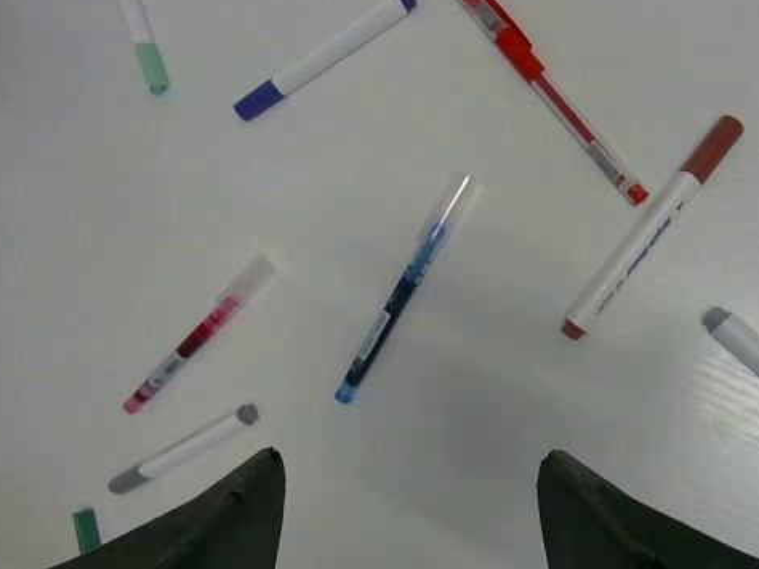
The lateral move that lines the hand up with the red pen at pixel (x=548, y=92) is 67 mm right.
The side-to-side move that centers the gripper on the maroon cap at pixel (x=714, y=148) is 137 mm right.
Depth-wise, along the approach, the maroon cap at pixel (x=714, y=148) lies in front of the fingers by 181 mm.
